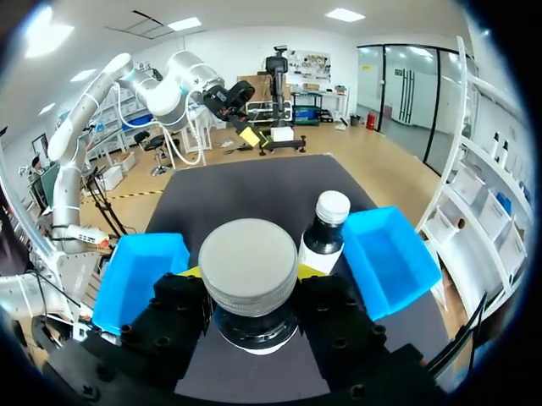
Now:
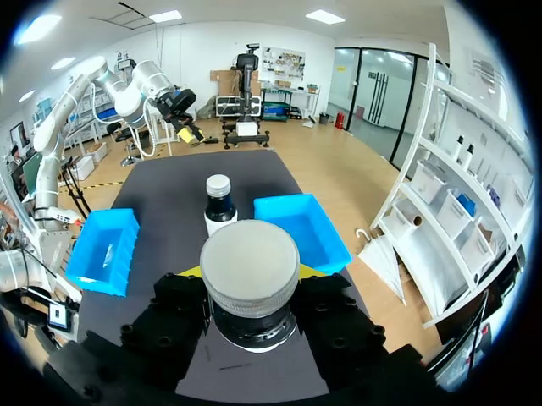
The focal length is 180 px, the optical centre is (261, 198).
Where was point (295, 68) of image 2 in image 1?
[322, 70]
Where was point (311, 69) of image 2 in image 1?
[337, 70]
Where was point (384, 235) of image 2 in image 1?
[428, 240]
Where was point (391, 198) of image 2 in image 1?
[435, 201]
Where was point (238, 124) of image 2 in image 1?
[273, 130]
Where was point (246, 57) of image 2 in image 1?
[275, 59]
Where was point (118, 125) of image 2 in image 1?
[146, 134]
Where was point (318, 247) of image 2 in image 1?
[402, 265]
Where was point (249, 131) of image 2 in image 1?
[284, 136]
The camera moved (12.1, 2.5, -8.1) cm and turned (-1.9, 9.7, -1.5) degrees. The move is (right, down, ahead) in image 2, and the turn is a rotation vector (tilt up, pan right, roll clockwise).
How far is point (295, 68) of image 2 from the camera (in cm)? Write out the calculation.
Same point in image 1: (322, 70)
Lens distortion: too large to triangulate
Depth by eye: about 358.1 cm
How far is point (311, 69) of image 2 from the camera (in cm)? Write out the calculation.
Same point in image 1: (337, 70)
Lens distortion: too large to triangulate
Depth by eye: about 363.8 cm
